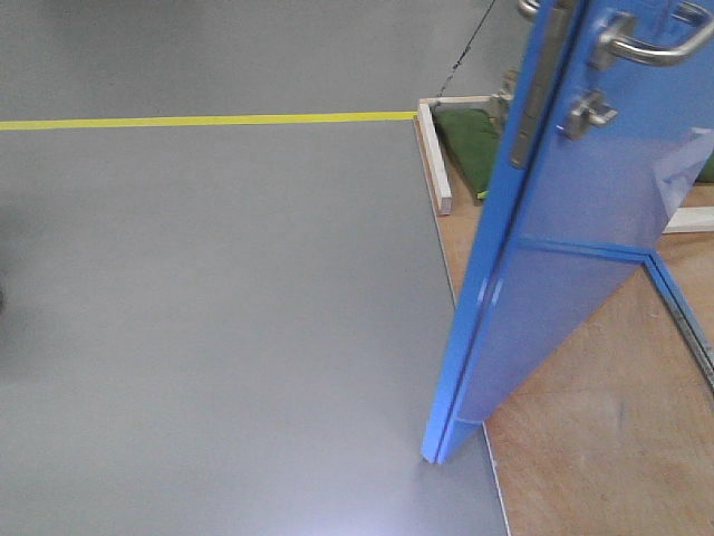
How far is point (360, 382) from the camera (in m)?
1.42
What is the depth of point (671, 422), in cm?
130.6
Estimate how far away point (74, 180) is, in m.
1.94
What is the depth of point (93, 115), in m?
2.20
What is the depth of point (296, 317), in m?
1.56
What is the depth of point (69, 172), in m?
1.96
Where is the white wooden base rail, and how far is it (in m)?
(685, 219), 1.706 m
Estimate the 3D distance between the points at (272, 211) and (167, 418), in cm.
74.5
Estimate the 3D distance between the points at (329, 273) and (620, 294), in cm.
84.3
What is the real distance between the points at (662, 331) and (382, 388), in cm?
77.6
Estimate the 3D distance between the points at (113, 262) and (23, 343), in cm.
33.5
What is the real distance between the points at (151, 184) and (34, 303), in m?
0.56
